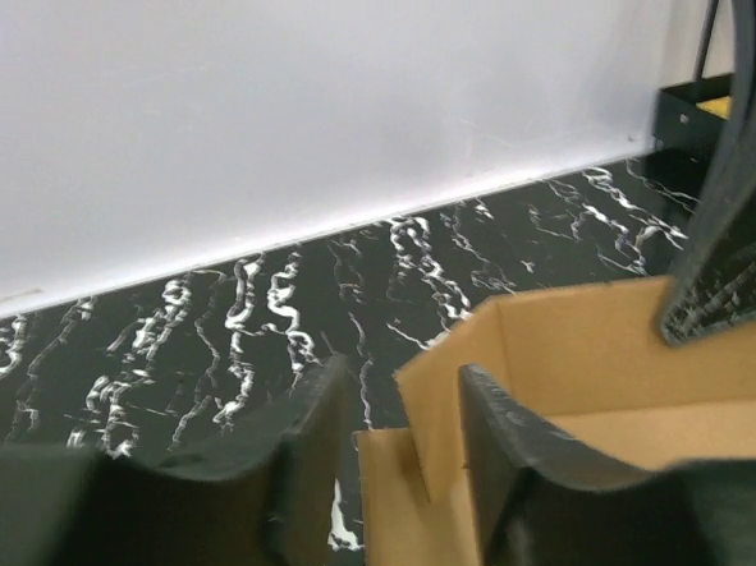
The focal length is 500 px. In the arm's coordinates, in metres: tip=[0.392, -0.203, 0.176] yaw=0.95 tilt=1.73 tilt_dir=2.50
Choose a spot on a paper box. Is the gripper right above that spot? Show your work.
Paper box: pixel (578, 354)
Where the gripper would land: (428, 481)
Offset right in the picture ~ 0.062 m
Offset up in the picture ~ 0.033 m
Picture right, in the arm's axes = (cos(yaw), sin(yaw)) = (cos(0.95), sin(0.95)) = (0.582, 0.813)
Picture up, in the arm's axes = (-sin(yaw), cos(yaw)) = (-0.813, 0.582)
Move = offset right * picture right + offset up * picture up = 0.062 * (0.582, 0.813) + 0.033 * (-0.813, 0.582) = (0.009, 0.070) m
Target = tip + move = (0.392, -0.203) + (0.009, 0.070) = (0.401, -0.133) m
Length of the move = sqrt(0.009**2 + 0.070**2) = 0.071 m
Lined up (within 0.02 m)? 0.071 >= 0.02, so no
